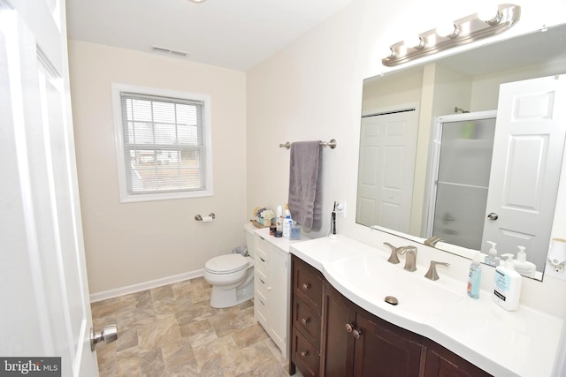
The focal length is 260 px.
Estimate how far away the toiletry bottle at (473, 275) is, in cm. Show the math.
Opposite edges: (478, 251), (473, 298)
Actual size ≈ 20.3 cm
Apparent size = √((478 − 473)² + (298 − 251)²) = 47 px
Depth = focal length × actual size / apparent size = 260 × 20.3 / 47 = 112.3 cm
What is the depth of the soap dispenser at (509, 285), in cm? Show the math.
Opposite edges: (510, 253), (505, 309)
Actual size ≈ 22.2 cm
Apparent size = √((510 − 505)² + (309 − 253)²) = 56 px
Depth = focal length × actual size / apparent size = 260 × 22.2 / 56 = 103.1 cm
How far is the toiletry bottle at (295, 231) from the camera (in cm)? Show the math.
Opposite edges: (295, 221), (294, 240)
Actual size ≈ 15.4 cm
Apparent size = √((295 − 294)² + (240 − 221)²) = 19 px
Depth = focal length × actual size / apparent size = 260 × 15.4 / 19 = 210.7 cm
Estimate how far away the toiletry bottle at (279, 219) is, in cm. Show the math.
Opposite edges: (279, 205), (278, 237)
Actual size ≈ 27.5 cm
Apparent size = √((279 − 278)² + (237 − 205)²) = 32 px
Depth = focal length × actual size / apparent size = 260 × 27.5 / 32 = 223.4 cm
